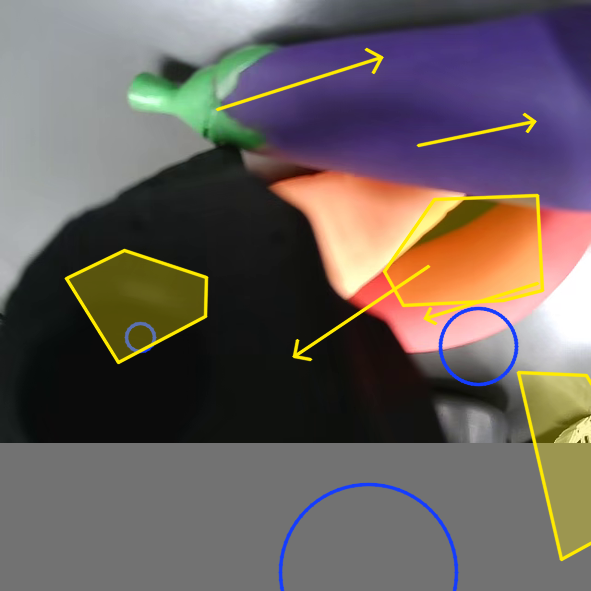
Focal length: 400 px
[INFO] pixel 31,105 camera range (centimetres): 13.0
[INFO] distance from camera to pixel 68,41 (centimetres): 11.2
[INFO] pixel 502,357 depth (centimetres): 18.4
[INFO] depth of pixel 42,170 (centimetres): 15.3
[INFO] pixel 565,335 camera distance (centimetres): 16.3
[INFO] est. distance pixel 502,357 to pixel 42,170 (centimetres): 25.5
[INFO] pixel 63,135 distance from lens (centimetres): 13.9
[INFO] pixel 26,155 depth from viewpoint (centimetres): 14.9
